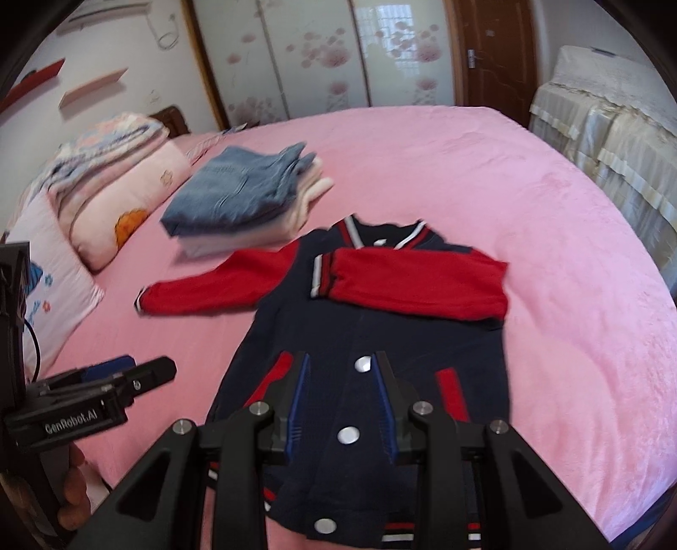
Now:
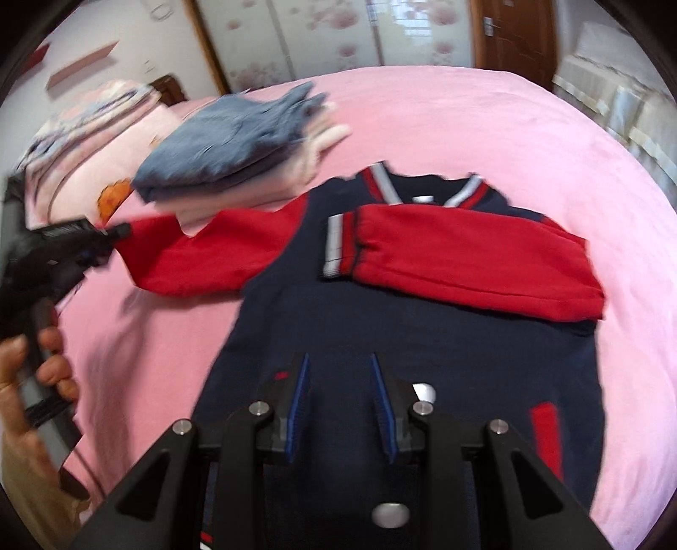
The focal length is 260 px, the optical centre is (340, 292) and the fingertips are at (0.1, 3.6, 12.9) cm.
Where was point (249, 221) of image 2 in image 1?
[257, 258]
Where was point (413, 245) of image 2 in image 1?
[368, 276]
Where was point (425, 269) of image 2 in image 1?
[375, 290]
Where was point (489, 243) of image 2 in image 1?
[420, 272]
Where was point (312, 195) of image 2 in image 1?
[302, 241]
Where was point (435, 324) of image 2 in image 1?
[379, 324]
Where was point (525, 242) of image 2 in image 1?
[449, 269]
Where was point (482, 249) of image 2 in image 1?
[416, 276]
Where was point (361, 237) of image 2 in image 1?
[334, 271]
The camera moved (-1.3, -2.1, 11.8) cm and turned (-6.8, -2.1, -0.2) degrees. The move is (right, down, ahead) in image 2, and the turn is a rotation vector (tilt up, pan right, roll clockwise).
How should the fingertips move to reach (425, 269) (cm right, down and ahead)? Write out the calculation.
Same point in image 1: (375, 290)
Lens distortion: too large to triangulate
Estimated depth: about 19.3 cm
Right of the camera: about 6.6 cm
Down from the camera: about -1.7 cm
From the fingertips = (right, down, depth) - fingertips = (6.6, -1.7, 19.3) - (0.1, 3.6, 12.9) = (6.5, -5.3, 6.4) cm
Between the fingers? no
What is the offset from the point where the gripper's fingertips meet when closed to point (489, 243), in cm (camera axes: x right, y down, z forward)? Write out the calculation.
Same point in image 1: (420, 272)
Lens distortion: too large to triangulate
Estimated depth: about 19.2 cm
Right of the camera: about 12.7 cm
Down from the camera: about -4.1 cm
From the fingertips = (right, down, depth) - fingertips = (12.7, -4.1, 19.2) - (0.1, 3.6, 12.9) = (12.6, -7.7, 6.3) cm
Between the fingers? no
